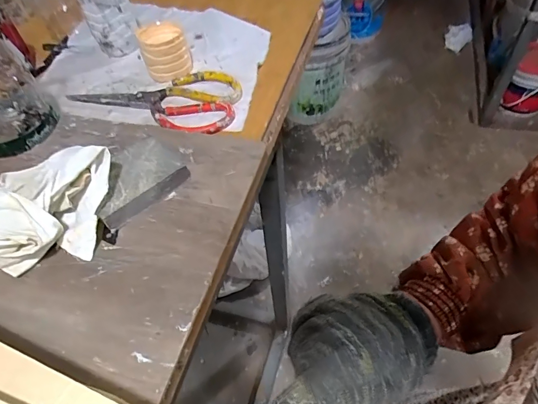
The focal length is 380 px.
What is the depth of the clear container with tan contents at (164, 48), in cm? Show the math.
Edges: (153, 23), (173, 80)
True size ≈ 8.4 cm
Size in the image = √((173 − 153)² + (80 − 23)²) = 60 px
Depth = focal length × true size ÷ size in the image = 380 × 8.4 ÷ 60 = 53.2 cm
